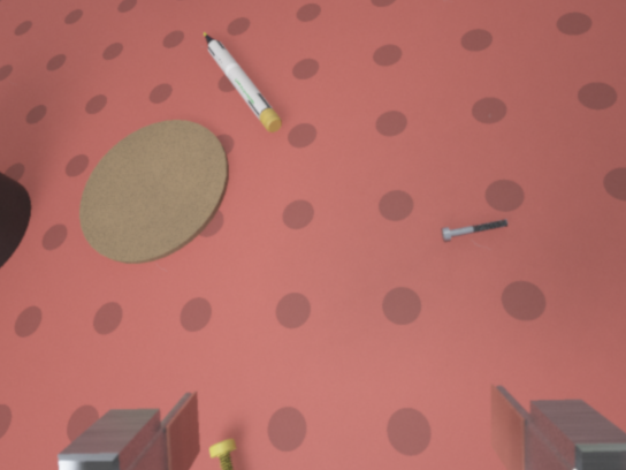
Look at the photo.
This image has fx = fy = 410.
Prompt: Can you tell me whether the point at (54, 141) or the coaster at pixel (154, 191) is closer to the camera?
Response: the coaster at pixel (154, 191)

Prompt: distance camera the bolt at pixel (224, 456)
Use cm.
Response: 18.3 cm

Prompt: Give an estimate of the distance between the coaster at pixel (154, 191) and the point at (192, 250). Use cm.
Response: 5.1 cm

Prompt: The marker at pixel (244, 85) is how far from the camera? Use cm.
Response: 27.1 cm

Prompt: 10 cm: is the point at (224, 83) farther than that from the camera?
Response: yes

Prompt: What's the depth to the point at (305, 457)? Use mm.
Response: 181 mm

